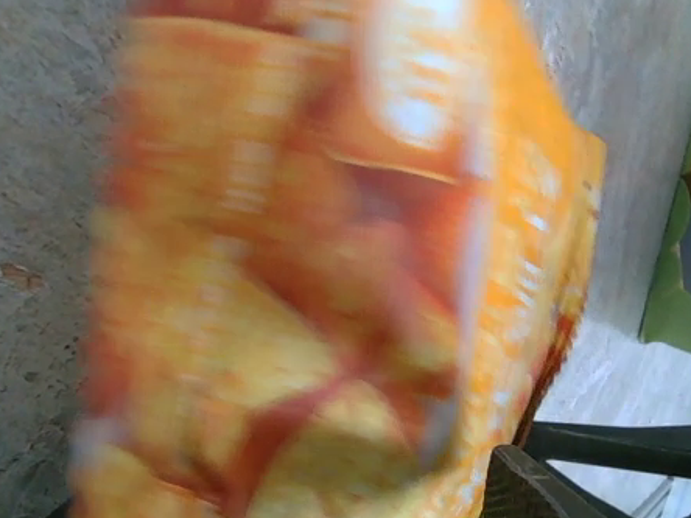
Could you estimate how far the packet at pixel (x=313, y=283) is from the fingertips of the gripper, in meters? Distance is 0.038 m.
